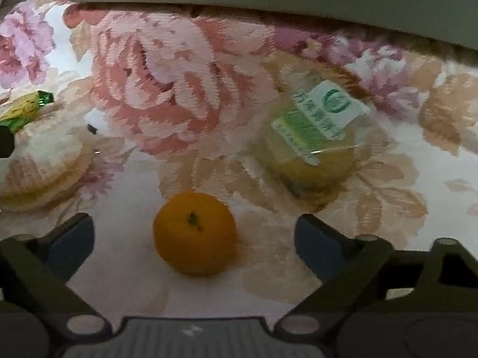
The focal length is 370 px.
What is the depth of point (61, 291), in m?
0.065
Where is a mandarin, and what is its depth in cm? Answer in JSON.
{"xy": [195, 232], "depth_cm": 14.2}
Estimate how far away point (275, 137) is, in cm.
17.5
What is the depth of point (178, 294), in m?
0.142
